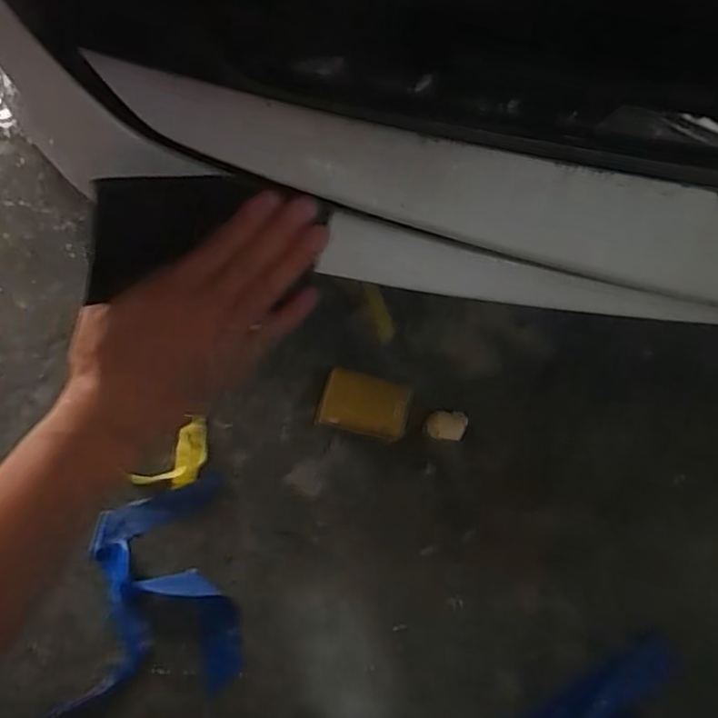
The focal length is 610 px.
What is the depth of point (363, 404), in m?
0.538
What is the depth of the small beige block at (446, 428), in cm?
55.2
